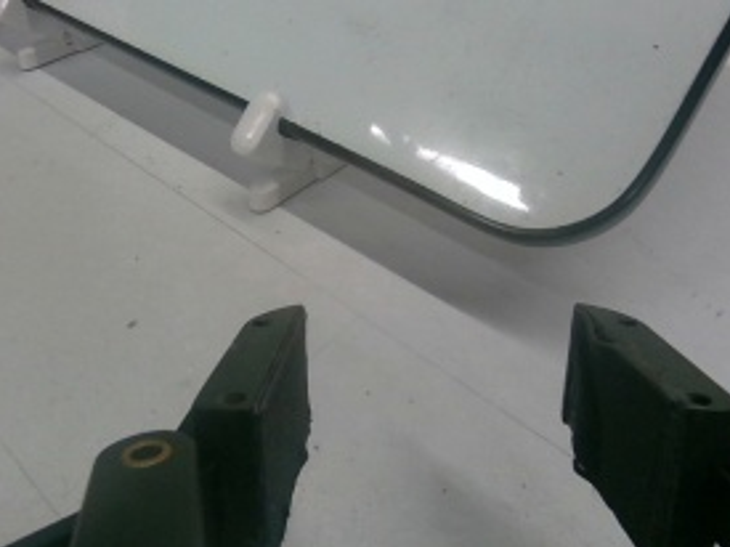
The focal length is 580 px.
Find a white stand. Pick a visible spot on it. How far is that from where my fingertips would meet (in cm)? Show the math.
Where the fingertips would meet: pixel (432, 351), depth ≈ 11.2 cm
White stand: pixel (298, 165), depth ≈ 20.4 cm
Forward = object depth - fingertip depth = 20.4 - 11.2 = 9.2 cm
Right of the fingertips ≈ -4.0 cm
Down from the fingertips ≈ -6.0 cm
Total distance = sqrt(forward^2 + right^2 + down^2) = sqrt(9.2^2 + (-4.0)^2 + (-6.0)^2) = 11.7 cm
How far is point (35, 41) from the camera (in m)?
0.27
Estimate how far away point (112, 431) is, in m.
0.15
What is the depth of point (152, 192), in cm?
21.6
